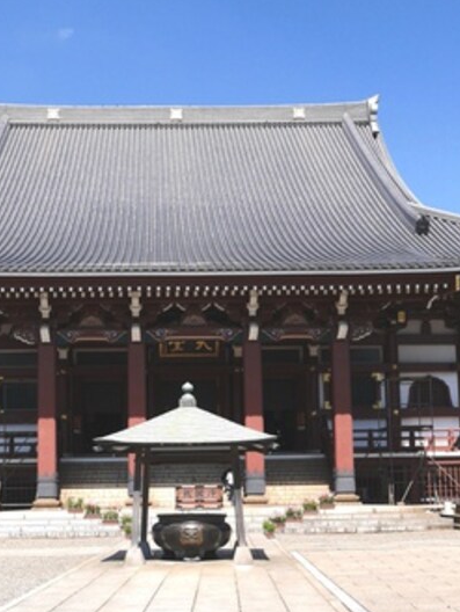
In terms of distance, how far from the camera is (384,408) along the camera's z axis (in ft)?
80.6

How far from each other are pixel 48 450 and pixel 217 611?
46.1 feet

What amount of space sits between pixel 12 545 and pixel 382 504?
1085cm

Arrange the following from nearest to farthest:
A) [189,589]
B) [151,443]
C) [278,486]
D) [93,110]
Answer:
[189,589]
[151,443]
[278,486]
[93,110]

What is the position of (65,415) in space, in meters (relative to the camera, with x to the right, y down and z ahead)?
(-5.25, 3.49, 24.89)

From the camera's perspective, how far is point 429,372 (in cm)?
2501

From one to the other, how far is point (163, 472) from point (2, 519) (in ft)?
16.4

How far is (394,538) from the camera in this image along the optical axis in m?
17.3

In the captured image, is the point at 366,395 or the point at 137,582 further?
the point at 366,395

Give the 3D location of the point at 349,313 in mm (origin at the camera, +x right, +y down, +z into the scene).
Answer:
(3421, 253, 23284)

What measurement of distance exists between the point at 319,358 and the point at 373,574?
45.9 ft

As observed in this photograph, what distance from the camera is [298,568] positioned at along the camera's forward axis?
12.2 metres

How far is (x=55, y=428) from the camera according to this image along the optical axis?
71.5 ft

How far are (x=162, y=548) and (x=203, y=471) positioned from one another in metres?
8.55

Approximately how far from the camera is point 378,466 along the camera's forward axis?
925 inches

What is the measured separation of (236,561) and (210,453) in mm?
2486

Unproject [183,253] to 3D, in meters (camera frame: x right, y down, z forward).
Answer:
(-1.39, -1.53, 23.69)

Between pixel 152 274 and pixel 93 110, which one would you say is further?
pixel 93 110

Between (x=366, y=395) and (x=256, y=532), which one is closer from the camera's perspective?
(x=256, y=532)

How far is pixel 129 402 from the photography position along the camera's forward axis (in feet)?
73.0

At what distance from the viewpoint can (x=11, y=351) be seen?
24300mm

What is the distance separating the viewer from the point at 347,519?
64.3 feet

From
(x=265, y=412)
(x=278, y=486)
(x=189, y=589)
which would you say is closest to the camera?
(x=189, y=589)
